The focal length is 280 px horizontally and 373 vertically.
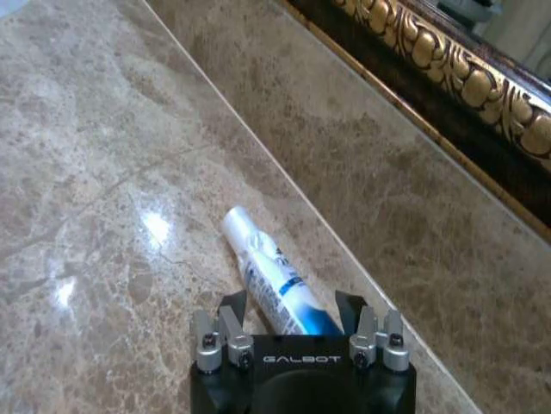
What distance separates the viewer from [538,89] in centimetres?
16.2

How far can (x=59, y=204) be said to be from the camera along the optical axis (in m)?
0.250

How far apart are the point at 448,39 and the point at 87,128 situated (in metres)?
0.345

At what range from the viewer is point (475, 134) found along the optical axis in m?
0.187

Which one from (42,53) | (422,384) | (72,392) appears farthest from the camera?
(42,53)

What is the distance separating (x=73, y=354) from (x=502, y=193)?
12.05 inches

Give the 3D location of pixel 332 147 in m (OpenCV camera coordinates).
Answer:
(0.054, -0.051, 0.283)

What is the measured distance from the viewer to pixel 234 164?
333 mm

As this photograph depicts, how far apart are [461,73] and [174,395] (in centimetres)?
25.0

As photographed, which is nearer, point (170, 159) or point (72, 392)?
point (72, 392)

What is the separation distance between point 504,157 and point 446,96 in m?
0.047

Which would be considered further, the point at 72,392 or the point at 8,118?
the point at 8,118

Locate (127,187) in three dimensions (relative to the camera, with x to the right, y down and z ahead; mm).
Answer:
(-151, -20, 279)

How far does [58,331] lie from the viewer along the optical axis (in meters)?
0.198

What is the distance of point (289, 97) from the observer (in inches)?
12.08

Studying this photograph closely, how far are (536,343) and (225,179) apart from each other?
0.288 metres

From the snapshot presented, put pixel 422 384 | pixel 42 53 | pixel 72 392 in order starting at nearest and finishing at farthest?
pixel 72 392, pixel 422 384, pixel 42 53

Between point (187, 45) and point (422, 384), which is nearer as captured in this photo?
point (422, 384)

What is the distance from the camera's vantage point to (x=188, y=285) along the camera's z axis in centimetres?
24.2

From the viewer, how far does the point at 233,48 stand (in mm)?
352

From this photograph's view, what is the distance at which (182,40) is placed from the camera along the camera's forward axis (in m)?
0.435

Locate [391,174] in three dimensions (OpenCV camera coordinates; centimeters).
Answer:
(9.9, -2.6, 24.6)

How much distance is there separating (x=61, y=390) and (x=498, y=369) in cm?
32.0
